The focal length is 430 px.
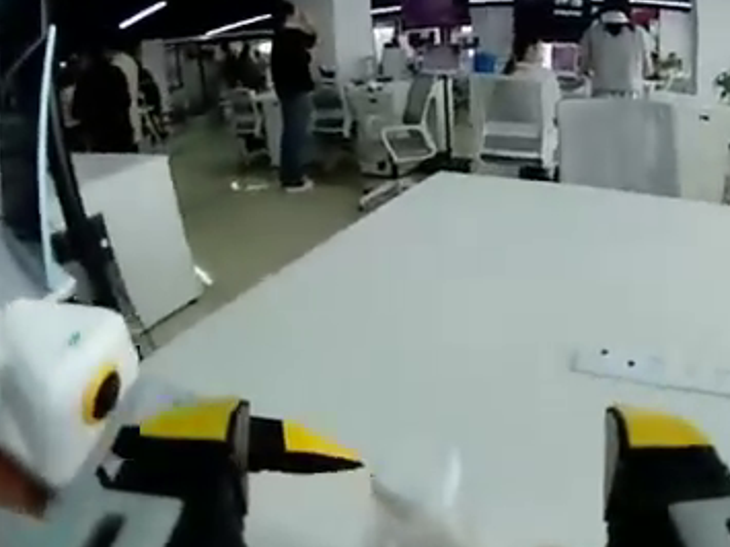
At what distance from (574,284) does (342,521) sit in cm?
42.3

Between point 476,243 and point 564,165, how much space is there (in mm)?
712

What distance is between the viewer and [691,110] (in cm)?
204.0

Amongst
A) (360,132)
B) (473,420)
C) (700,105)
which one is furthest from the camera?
(360,132)

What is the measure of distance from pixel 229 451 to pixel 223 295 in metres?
2.18

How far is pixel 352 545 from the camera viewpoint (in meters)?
0.28

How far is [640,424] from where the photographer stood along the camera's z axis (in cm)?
8.6

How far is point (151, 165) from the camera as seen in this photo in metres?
1.71

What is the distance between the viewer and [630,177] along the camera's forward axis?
1.15m

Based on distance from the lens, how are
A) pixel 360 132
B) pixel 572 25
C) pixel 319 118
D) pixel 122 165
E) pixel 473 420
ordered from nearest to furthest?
pixel 473 420 < pixel 122 165 < pixel 572 25 < pixel 360 132 < pixel 319 118

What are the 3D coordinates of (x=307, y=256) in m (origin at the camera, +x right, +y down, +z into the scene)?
(-0.096, -0.028, 0.714)

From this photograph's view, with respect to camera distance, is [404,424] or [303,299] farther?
[303,299]

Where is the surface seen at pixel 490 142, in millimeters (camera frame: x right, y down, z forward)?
(717, -749, 2334)

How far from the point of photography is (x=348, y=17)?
4.94m

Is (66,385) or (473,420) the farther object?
(473,420)

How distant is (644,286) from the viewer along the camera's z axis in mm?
500

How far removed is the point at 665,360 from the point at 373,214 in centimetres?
60.1

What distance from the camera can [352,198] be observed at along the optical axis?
10.589 ft

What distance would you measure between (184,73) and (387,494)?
5948 mm

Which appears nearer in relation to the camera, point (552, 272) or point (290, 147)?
point (552, 272)

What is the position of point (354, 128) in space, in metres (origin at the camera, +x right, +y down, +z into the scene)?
(-0.105, -1.246, 3.595)

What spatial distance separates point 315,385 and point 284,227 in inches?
98.92

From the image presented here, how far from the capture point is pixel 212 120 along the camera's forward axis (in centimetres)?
499.8
